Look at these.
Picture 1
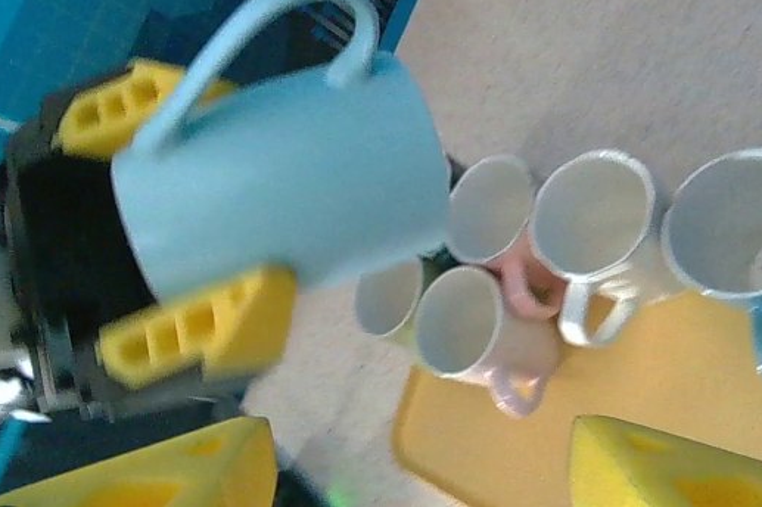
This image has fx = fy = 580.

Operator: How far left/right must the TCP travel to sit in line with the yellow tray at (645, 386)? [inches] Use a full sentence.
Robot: Taken left-right from the claw, the yellow tray at (645, 386) is located 6.4 in to the right.
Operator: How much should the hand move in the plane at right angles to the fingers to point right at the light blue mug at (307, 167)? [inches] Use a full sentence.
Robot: To center the light blue mug at (307, 167) on the tool axis, the gripper moves 1.4 in to the left and 0.3 in up.
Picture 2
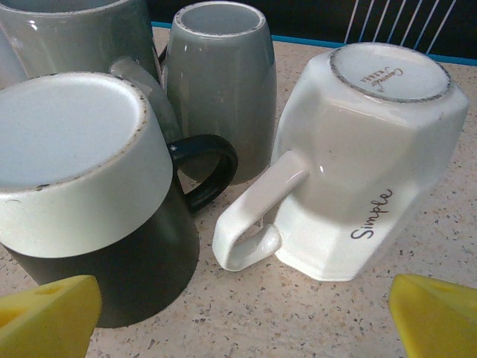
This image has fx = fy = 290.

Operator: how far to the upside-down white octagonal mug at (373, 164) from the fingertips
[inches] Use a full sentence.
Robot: The distance separating the upside-down white octagonal mug at (373, 164) from the fingertips is 2.5 in.
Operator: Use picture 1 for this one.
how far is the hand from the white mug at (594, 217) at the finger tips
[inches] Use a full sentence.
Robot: The gap from the gripper tips to the white mug at (594, 217) is around 12.6 in.
